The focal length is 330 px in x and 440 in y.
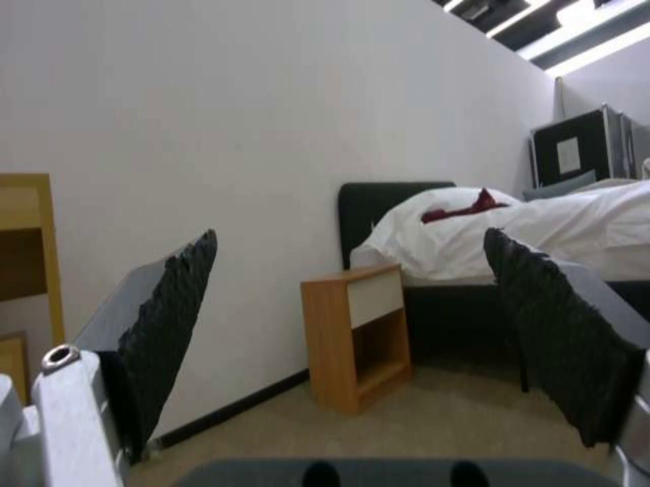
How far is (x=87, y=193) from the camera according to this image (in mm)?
1224

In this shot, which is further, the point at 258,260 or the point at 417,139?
the point at 417,139

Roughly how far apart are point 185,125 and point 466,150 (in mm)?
2476

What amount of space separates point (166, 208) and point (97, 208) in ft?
0.80

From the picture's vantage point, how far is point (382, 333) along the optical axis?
163.0 centimetres

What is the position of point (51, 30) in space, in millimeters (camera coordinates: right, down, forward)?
(-995, -576, 1193)

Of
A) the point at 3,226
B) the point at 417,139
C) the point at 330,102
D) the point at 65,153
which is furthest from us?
the point at 417,139

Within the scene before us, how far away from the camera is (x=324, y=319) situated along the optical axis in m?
1.43

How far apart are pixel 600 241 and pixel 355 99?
147.5 centimetres

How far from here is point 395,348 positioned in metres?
1.59

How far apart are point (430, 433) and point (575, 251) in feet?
2.20

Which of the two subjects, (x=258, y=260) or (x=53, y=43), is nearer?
(x=53, y=43)

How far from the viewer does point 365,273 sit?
1406 millimetres

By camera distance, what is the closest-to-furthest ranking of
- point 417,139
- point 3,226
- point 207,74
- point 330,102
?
point 3,226 < point 207,74 < point 330,102 < point 417,139

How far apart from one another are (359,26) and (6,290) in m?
2.09

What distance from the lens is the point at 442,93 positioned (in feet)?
9.26

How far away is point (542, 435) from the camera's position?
1.02m

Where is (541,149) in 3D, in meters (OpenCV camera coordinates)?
(2.525, -0.825, 3.867)

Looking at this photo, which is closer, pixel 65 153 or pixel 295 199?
pixel 65 153

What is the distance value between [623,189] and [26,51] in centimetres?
201.0

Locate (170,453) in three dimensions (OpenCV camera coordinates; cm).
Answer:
(-60.9, 61.8, 127.9)

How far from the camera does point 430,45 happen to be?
276.0 centimetres

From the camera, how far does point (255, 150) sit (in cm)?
168.3
